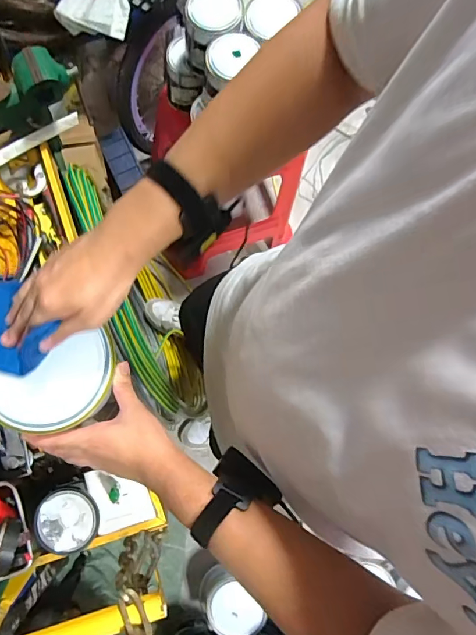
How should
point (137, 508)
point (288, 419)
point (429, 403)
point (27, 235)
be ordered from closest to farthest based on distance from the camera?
point (429, 403)
point (288, 419)
point (137, 508)
point (27, 235)

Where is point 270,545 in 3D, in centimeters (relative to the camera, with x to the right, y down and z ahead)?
(2.2, 18.5, 35.6)

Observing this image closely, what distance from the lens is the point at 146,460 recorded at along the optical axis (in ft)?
1.387

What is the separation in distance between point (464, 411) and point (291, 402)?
5.50 inches

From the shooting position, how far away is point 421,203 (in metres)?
0.234

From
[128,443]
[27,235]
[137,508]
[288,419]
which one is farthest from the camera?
[27,235]

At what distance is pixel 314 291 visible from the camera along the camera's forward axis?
306mm

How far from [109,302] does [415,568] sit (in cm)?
28.8

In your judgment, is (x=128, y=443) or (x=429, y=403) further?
(x=128, y=443)

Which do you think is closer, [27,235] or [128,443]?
[128,443]

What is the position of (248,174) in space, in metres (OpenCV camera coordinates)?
(0.002, -0.115, 0.387)

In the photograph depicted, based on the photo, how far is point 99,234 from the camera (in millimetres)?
378

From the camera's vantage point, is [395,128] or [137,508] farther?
[137,508]

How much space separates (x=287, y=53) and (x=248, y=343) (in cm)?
21.7

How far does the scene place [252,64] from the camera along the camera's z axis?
356 mm

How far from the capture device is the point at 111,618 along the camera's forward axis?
1.606 ft

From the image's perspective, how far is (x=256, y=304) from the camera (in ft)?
1.282

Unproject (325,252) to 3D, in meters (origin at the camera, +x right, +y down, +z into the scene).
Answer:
(0.051, -0.040, 0.309)

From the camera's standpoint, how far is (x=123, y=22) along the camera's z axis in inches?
40.95

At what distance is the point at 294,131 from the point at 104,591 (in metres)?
1.201

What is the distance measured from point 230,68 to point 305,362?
28.64 inches

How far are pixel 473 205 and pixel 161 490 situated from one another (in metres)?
0.347

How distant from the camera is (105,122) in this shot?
1.588 metres
